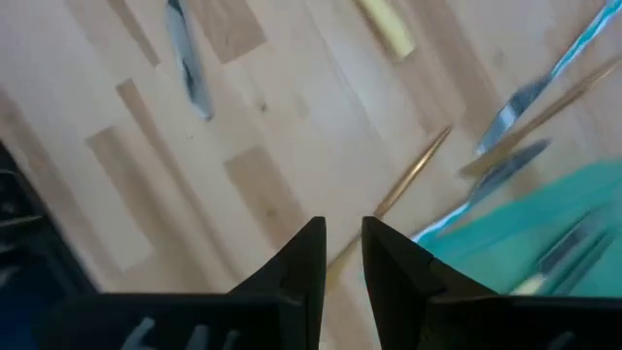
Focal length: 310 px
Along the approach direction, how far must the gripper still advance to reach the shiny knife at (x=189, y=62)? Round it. 18 cm.
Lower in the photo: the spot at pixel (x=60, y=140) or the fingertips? The fingertips.
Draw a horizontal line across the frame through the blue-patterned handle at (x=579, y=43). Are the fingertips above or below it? Below.
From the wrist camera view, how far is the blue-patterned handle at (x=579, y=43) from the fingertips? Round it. 37 cm.
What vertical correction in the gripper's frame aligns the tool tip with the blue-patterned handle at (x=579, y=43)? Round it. 7 cm up.
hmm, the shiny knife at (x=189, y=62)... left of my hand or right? Left.
